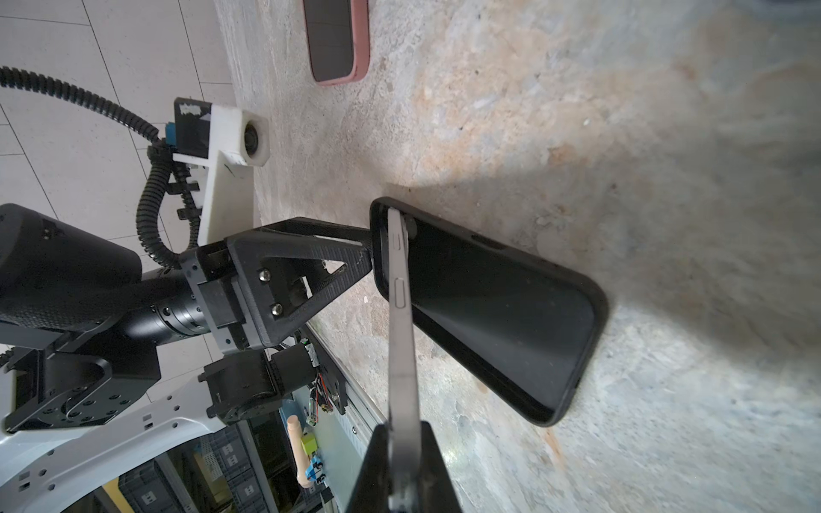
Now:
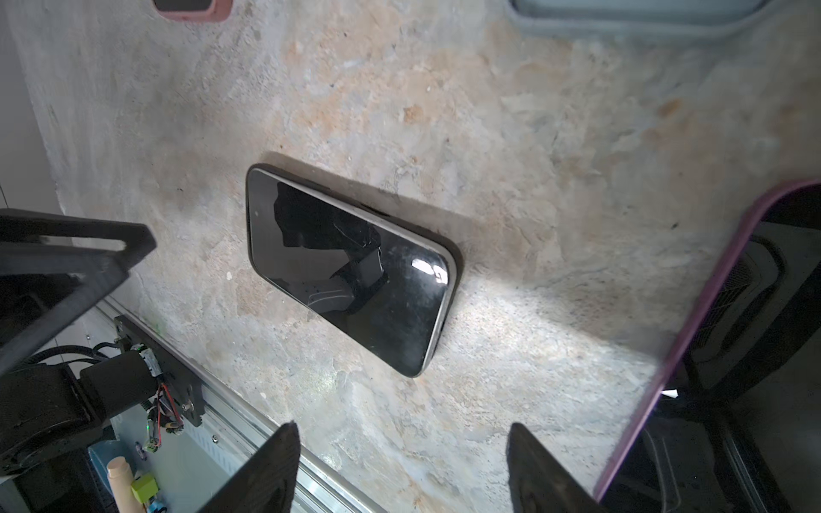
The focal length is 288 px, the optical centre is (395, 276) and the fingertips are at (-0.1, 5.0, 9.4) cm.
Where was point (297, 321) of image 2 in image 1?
[421, 354]
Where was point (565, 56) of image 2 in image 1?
out of view
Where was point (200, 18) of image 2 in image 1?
[344, 81]
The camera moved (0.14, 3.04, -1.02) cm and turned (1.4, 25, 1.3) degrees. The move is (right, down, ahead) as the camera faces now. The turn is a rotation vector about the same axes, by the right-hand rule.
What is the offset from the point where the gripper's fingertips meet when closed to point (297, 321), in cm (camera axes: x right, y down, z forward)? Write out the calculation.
Same point in image 1: (421, 354)
Lens distortion: small
Without the rotation = (421, 354) rotated by (-1.4, -25, -1.3) degrees = (293, 367)
Disparity in y = 367 - 321 = 46 px
Pixels from centre = 367 - 276 = 91 px
Depth = (focal length × move down - pixels from centre × move ahead) / disparity = (288 × 3.04 - 91 × (-1.02)) / 46 = (875.52 - (-92.82)) / 46 = 968.34 / 46 = 21.1 cm
Right of the camera ≈ -7.2 cm
Down from the camera ≈ 3.1 cm
From the fingertips = (right, down, depth) - fingertips = (-7.2, 3.1, 21.1) - (-0.1, 5.0, 9.4) = (-7.1, -1.9, 11.7) cm
Would the fingertips close on that exact spot? no
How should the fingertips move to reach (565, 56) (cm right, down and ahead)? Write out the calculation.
Same point in image 1: out of view, so can't triangulate
Depth by eye ≈ 10.1 cm
Right of the camera ≈ 6.0 cm
Down from the camera ≈ -7.2 cm
From the fingertips = (right, down, depth) - fingertips = (6.0, -7.2, 10.1) - (-0.1, 5.0, 9.4) = (6.1, -12.2, 0.7) cm
Would the fingertips close on that exact spot? no
